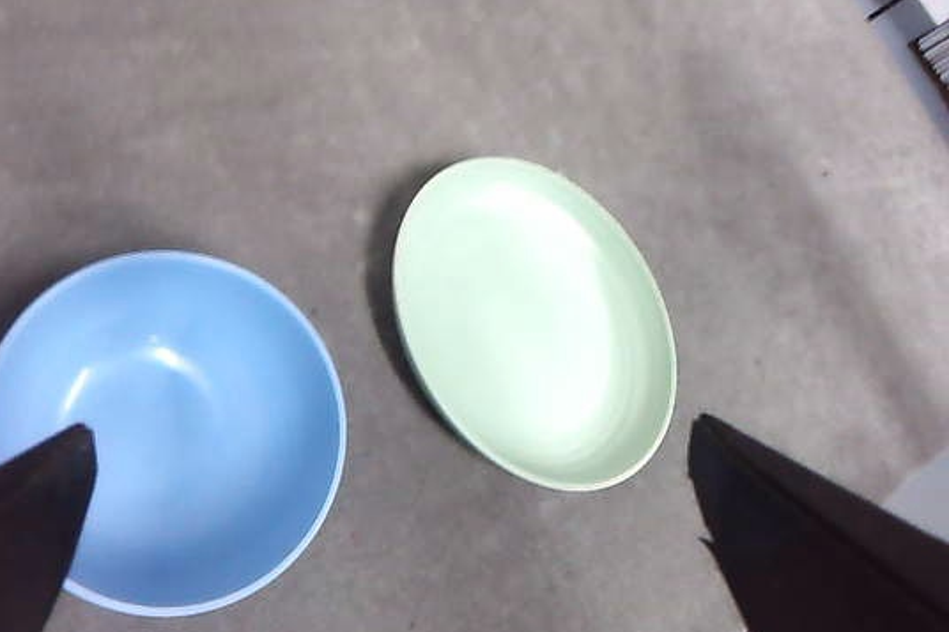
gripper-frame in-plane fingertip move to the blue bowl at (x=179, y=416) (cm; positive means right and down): -9.8, 12.6
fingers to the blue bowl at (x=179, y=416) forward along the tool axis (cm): 20.6
